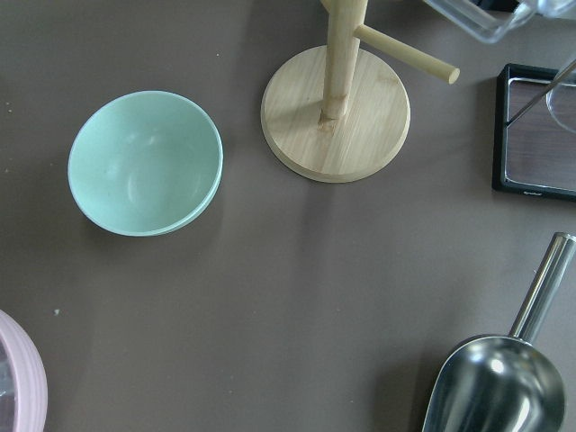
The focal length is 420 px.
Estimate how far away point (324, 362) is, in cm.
36.6
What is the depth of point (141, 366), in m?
0.370
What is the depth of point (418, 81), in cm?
43.6
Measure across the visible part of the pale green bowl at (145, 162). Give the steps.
True size: about 13.3 cm
Edge pixels: (68, 163), (221, 163)
Size in the image = 221 - 68 = 153 px
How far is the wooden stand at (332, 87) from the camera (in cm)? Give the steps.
True size: about 14.4 cm
Edge pixels: (293, 57), (403, 141)
Size in the image = sqrt((403 - 293)^2 + (141 - 57)^2) = 138 px
Depth = focal length * true size / size in the image = 420 * 14.4 / 138 = 43.8 cm
